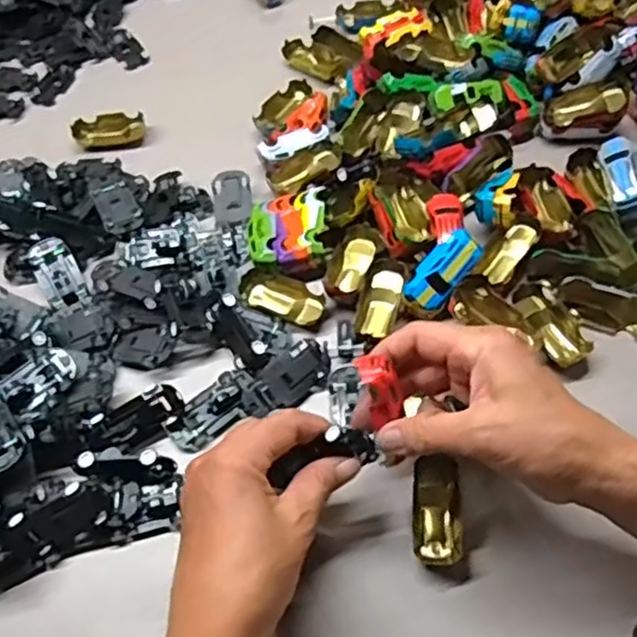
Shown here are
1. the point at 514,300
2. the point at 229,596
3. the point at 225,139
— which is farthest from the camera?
the point at 225,139

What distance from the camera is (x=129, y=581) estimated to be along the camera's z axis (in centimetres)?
41.6

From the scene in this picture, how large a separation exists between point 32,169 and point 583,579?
0.50 meters

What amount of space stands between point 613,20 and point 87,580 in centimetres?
62.9

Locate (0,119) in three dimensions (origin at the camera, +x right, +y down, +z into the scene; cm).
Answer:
(-30.0, -18.8, 64.0)

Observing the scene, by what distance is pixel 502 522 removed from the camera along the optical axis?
1.348ft

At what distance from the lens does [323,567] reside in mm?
409

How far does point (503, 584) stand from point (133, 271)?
328mm

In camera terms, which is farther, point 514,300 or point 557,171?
point 557,171

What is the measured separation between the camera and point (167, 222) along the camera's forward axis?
53.9 cm

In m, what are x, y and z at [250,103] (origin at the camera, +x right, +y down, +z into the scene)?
(-0.062, -0.196, 0.617)

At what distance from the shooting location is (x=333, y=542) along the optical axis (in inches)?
16.29

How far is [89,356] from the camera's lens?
19.09 inches

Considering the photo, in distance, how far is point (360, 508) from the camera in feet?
1.39

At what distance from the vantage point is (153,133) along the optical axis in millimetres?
616

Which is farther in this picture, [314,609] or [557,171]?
[557,171]

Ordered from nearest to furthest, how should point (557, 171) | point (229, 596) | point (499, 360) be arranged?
point (229, 596) → point (499, 360) → point (557, 171)

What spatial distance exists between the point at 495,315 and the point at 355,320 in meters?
0.10

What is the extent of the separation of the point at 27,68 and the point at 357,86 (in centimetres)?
33.1

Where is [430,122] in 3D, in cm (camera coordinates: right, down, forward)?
(9.6, -16.9, 58.3)

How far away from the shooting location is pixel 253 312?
19.46 inches

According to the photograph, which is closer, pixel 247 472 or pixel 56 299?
pixel 247 472

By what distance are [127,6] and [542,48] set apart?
1.433 feet
